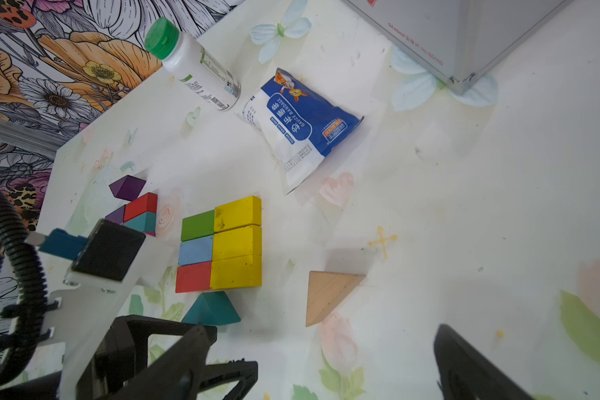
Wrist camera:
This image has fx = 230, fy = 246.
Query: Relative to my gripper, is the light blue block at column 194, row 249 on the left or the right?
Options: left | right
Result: left
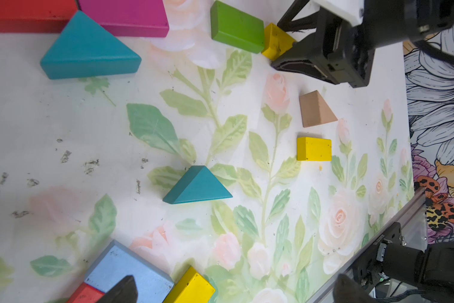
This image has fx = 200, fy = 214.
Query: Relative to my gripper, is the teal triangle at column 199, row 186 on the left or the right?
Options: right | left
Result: left
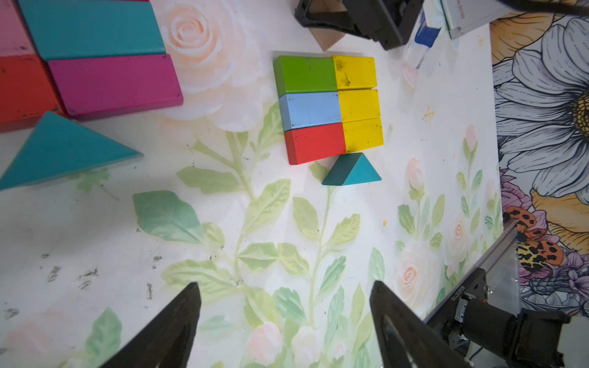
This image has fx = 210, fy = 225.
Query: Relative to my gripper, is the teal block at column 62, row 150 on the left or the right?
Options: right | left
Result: left
